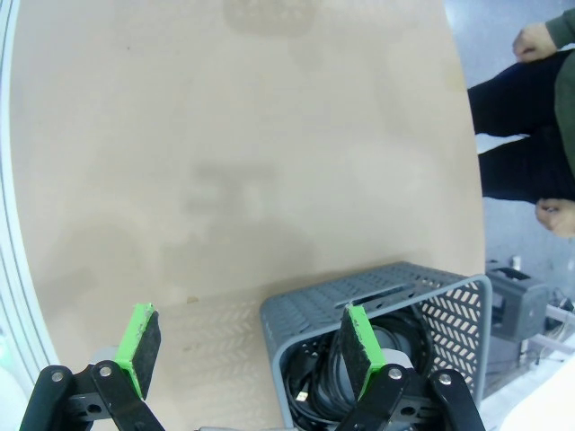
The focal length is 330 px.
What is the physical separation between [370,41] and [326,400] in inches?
17.46

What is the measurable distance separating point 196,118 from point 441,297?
33.9cm

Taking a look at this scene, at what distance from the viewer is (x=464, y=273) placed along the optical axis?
0.418 m

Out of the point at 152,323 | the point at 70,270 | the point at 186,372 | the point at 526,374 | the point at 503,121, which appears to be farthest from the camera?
the point at 526,374

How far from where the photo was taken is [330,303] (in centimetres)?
29.5

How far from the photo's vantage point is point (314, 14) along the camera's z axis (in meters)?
0.333

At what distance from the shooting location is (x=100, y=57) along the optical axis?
283 millimetres

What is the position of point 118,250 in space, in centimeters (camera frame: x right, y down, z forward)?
(-17.8, 2.9, 31.1)

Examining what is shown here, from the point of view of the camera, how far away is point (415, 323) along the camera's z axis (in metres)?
0.375

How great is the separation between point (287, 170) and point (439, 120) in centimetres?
21.9

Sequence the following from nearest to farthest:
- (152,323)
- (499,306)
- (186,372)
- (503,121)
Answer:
(152,323)
(186,372)
(503,121)
(499,306)

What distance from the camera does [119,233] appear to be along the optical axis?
0.310m

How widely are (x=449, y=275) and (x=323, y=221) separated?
14.7 cm

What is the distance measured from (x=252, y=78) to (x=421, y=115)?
215 mm

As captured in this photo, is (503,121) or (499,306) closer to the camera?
(503,121)

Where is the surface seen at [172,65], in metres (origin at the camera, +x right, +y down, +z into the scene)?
(-0.123, -0.168, 0.304)

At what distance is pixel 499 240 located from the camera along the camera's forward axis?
1.533 metres

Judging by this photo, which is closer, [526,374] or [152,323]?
[152,323]

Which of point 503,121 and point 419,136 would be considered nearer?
point 419,136

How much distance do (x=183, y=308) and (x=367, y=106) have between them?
0.310 meters

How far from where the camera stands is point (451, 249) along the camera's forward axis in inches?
16.03

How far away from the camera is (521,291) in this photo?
113.2 cm

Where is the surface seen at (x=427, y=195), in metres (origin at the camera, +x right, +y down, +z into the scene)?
(0.177, -0.035, 0.389)
